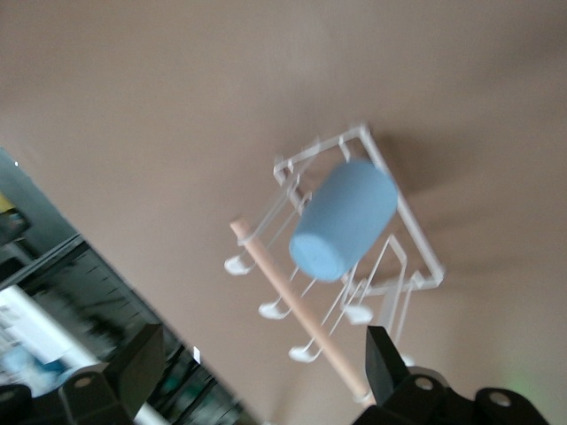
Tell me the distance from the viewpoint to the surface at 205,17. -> approx. 37.4 cm
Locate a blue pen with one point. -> I don't see any blue pen in this image.
